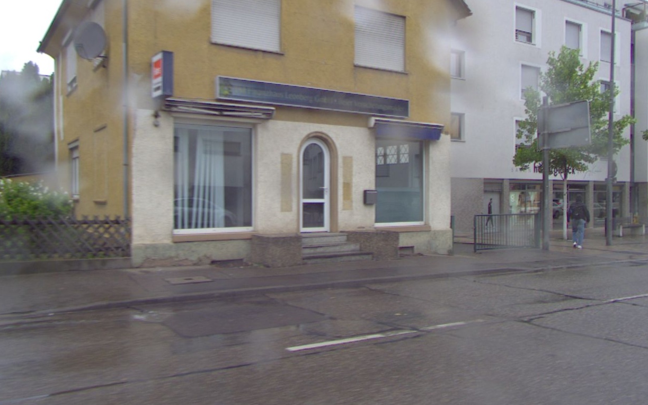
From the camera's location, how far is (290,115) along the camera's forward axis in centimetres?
1205

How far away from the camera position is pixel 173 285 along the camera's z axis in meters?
10.3

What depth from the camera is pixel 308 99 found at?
40.4ft

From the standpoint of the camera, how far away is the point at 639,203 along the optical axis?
38517 mm

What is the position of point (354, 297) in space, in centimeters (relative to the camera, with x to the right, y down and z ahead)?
(71, 221, 1288)

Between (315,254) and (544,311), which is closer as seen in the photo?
(544,311)

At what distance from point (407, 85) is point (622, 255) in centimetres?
758

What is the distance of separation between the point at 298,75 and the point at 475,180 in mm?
17966

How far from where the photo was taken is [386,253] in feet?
42.0

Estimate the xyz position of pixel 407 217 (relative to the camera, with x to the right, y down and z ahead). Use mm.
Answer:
(2277, 389, 14830)

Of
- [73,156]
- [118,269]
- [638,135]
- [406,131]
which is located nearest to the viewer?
[118,269]

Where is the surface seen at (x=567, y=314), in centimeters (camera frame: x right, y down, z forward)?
(325, 144, 743)

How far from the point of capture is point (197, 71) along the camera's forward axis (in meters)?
10.7

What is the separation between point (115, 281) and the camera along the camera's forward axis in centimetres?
957

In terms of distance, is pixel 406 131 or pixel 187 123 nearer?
pixel 187 123

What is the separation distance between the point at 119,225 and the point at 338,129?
224 inches

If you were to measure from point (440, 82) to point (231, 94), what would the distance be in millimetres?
6594

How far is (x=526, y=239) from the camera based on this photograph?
59.0 ft

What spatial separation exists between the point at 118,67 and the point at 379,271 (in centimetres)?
644

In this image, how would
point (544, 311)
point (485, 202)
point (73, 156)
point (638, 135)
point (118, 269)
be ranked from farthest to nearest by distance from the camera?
point (638, 135) → point (485, 202) → point (73, 156) → point (118, 269) → point (544, 311)

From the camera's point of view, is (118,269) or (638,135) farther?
(638,135)

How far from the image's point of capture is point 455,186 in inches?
1068

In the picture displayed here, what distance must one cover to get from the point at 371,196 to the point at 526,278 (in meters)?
4.12
